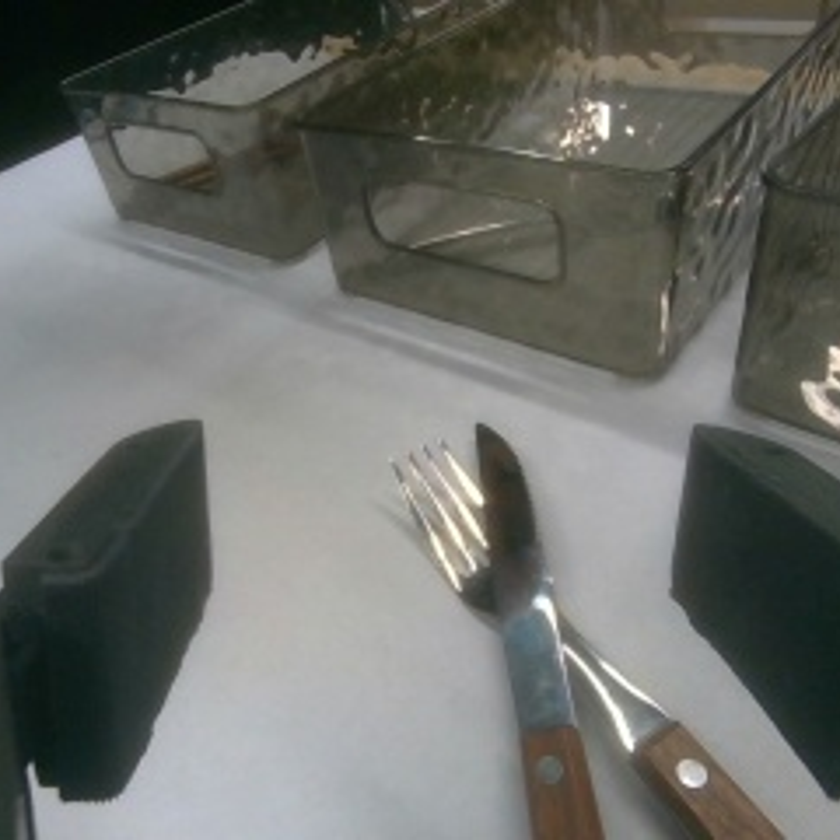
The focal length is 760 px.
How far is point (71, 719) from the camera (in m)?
0.07
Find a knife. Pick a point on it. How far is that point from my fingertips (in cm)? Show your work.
Where the fingertips would meet: pixel (433, 464), depth ≈ 11.2 cm
Knife: pixel (558, 775), depth ≈ 15.8 cm
Forward = object depth - fingertip depth = 15.8 - 11.2 = 4.6 cm
Right of the fingertips ≈ 3.0 cm
Down from the fingertips ≈ 6.8 cm
Distance = √(forward² + right² + down²) = √(4.6² + 3.0² + 6.8²) = 8.7 cm
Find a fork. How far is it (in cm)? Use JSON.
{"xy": [680, 771], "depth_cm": 15.3}
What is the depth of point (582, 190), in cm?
22.7
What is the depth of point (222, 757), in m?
0.19
